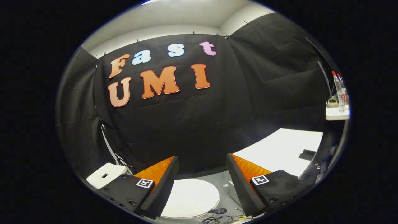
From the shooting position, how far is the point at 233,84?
3.741ft

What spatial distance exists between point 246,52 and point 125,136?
2009 mm

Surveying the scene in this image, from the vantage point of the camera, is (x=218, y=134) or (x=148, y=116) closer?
(x=148, y=116)

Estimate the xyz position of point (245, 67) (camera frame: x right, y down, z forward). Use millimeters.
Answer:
(565, -732, 1124)

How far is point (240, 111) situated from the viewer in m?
1.16

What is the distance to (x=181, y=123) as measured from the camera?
1.05m

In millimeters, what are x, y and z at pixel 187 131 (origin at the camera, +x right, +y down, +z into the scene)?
(-162, 190, 1067)

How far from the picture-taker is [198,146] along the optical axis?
1109 millimetres

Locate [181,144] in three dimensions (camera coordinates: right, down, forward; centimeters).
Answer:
(-23.4, 36.4, 107.4)

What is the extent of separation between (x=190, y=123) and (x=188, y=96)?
1.094ft

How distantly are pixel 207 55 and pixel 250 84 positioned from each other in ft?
2.27

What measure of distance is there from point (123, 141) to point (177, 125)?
0.82 m

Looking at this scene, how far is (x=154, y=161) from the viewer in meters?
1.06

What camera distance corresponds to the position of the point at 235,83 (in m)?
1.14

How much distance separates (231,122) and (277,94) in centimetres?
64.1

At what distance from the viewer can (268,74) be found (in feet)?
2.81

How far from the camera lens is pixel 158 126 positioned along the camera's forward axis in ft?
3.30

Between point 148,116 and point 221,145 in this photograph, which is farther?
point 221,145

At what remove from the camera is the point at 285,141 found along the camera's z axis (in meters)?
0.41

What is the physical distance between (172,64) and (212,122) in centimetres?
89.0
